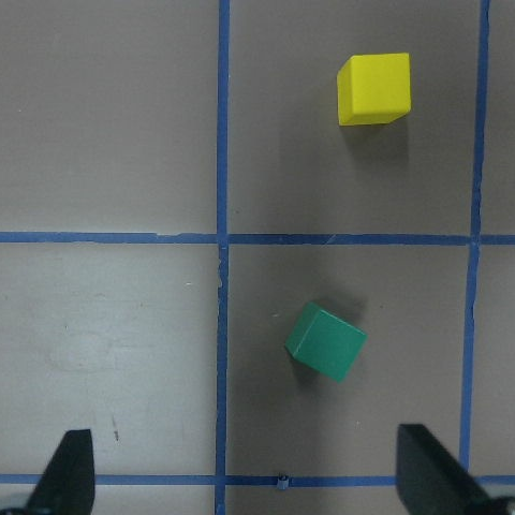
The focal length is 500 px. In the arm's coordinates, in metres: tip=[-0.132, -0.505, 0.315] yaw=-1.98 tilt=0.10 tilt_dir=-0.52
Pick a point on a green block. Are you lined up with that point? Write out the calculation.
Green block: at (324, 342)
Where the gripper would land: (215, 313)
Error right in the image ≈ 0.093 m
Error up in the image ≈ -0.020 m
Image right, in the arm's axes = (cos(yaw), sin(yaw)) = (cos(-1.98), sin(-1.98)) = (-0.398, -0.917)
Image up, in the arm's axes = (-sin(yaw), cos(yaw)) = (0.917, -0.398)
Move = error right × image right + error up × image up = 0.093 × (-0.398, -0.917) + (-0.020) × (0.917, -0.398) = (-0.055, -0.077) m
New position = tip + move = (-0.132, -0.505) + (-0.055, -0.077) = (-0.187, -0.582) m
Length of the move = √((-0.055)² + (-0.077)²) = 0.095 m
Lined up (within 0.02 m)? 0.095 ≥ 0.02, so no
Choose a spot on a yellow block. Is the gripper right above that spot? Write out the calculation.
Yellow block: at (374, 96)
Where the gripper would land: (215, 313)
Error right in the image ≈ 0.136 m
Error up in the image ≈ 0.189 m
Image right, in the arm's axes = (cos(yaw), sin(yaw)) = (cos(-1.98), sin(-1.98)) = (-0.398, -0.917)
Image up, in the arm's axes = (-sin(yaw), cos(yaw)) = (0.917, -0.398)
Move = error right × image right + error up × image up = 0.136 × (-0.398, -0.917) + 0.189 × (0.917, -0.398) = (0.119, -0.200) m
New position = tip + move = (-0.132, -0.505) + (0.119, -0.200) = (-0.013, -0.705) m
Length of the move = √(0.119² + (-0.200)²) = 0.233 m
Lined up (within 0.02 m)? 0.233 ≥ 0.02, so no
